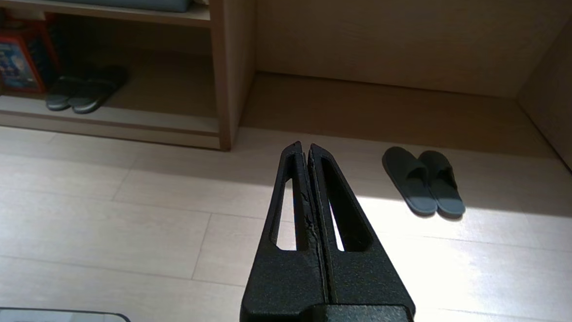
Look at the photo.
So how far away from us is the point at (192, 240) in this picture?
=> 81.5 cm
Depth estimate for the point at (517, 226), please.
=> 91.5 cm
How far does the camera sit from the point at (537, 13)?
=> 115.6 cm
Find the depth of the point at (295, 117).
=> 120.7 cm
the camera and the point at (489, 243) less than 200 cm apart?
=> yes
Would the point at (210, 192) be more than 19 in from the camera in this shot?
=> yes
